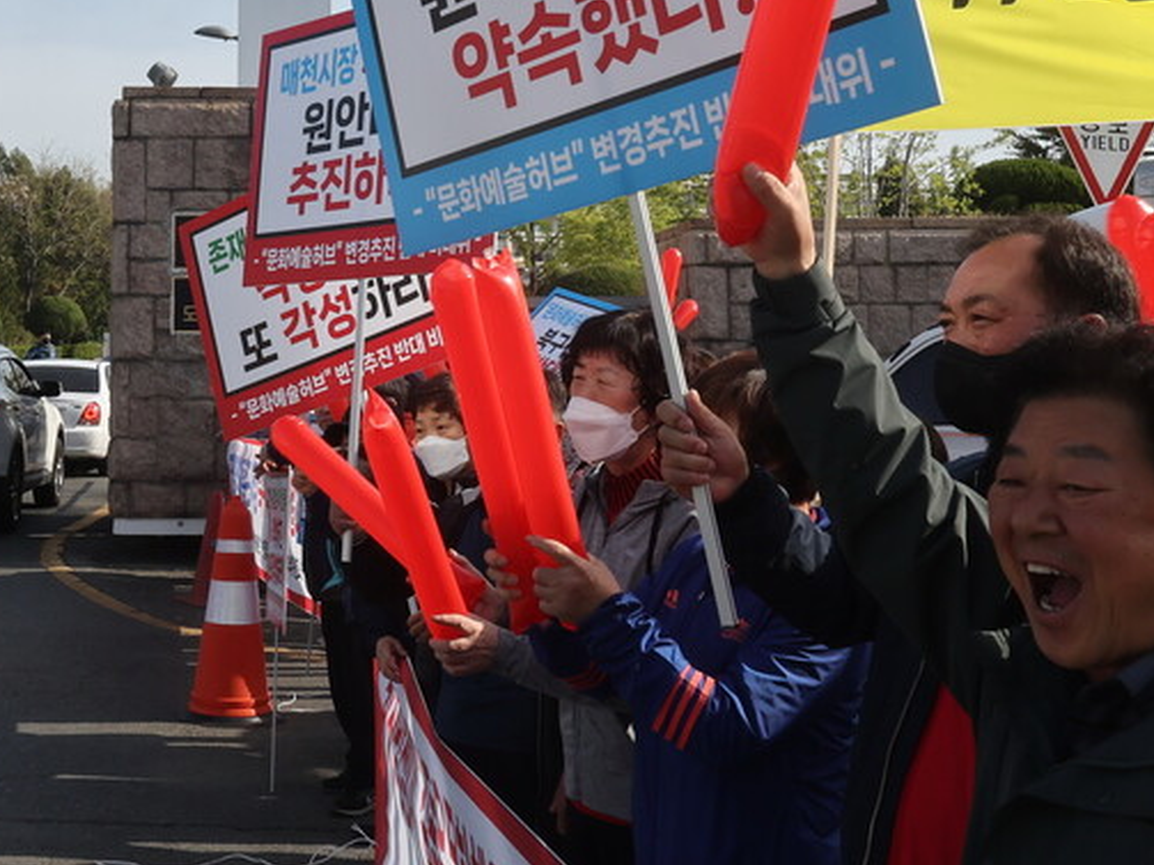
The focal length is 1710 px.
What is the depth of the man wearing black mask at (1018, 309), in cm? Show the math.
Endpoints: (1100, 234), (938, 406)
Real size: about 34.3 cm
Size in the image = sqrt((1100 - 938)^2 + (406 - 234)^2) = 236 px
Depth = focal length * real size / size in the image = 1710 * 34.3 / 236 = 248.5 cm
